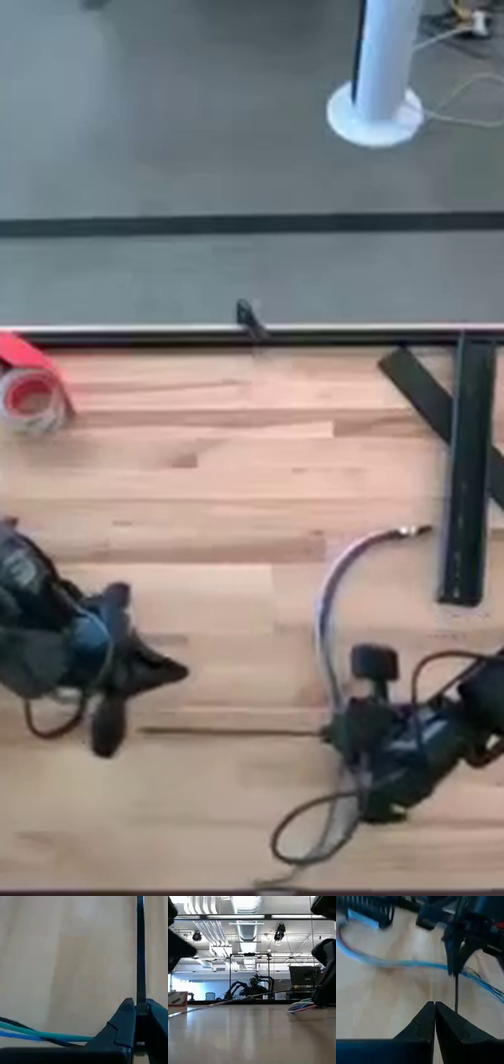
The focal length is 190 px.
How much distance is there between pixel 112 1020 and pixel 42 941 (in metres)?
0.094

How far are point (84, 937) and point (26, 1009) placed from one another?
65mm

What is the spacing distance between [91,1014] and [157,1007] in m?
0.050

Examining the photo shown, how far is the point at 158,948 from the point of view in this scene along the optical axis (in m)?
0.144

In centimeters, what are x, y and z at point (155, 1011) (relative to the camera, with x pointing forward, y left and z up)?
(8.3, -3.2, -1.4)

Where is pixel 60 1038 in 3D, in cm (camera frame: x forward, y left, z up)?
(12.5, 1.4, -3.6)

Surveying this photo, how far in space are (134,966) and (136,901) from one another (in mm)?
66

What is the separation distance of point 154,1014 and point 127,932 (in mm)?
89

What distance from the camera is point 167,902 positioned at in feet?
0.530

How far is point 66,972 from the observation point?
14.0 centimetres

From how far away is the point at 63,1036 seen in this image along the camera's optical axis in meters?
0.125

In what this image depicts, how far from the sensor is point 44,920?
159 millimetres

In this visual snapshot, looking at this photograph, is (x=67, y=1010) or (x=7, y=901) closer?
(x=67, y=1010)

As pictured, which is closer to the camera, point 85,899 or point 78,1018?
point 78,1018

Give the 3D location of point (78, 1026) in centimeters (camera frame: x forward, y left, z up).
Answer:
(12.6, 0.3, -2.9)

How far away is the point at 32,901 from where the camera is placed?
16.8 centimetres

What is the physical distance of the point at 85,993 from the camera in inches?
5.22

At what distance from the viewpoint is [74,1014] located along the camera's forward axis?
0.422 ft

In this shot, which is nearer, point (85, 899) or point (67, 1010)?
point (67, 1010)

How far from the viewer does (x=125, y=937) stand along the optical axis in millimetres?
149
